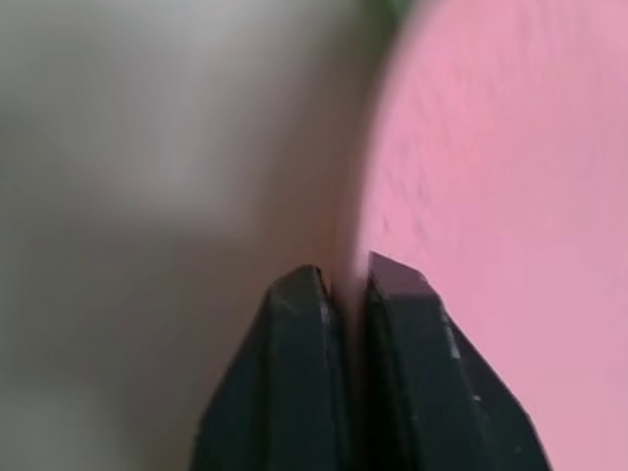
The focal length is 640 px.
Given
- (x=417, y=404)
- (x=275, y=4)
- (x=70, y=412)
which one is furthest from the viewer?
(x=275, y=4)

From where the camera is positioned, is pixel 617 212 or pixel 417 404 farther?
pixel 617 212

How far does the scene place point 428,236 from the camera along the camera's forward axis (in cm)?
12.7

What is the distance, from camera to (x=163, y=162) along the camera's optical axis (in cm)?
11.9

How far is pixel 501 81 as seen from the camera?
146 mm

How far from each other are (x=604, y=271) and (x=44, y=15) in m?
0.14

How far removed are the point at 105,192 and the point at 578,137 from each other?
0.375 feet

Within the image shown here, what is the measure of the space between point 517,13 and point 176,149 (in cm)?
8.5

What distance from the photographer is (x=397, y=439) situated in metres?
0.06

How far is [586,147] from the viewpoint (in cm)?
16.1

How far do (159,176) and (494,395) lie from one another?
7.4cm

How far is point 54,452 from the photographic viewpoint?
91 millimetres

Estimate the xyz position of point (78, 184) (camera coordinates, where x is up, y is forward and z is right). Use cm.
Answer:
(0.9, 10.8, -4.1)

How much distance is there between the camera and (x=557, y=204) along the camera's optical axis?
15.1 cm

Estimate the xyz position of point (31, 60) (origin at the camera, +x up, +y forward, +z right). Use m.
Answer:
(0.031, 0.110, -0.050)

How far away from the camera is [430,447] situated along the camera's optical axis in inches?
2.44

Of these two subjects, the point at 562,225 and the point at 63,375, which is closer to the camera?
the point at 63,375

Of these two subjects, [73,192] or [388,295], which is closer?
[388,295]

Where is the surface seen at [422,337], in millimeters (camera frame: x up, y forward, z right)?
(-12, 73, 12)

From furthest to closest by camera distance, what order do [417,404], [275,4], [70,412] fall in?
[275,4] → [70,412] → [417,404]

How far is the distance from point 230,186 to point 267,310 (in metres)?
0.05

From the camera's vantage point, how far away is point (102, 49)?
119mm
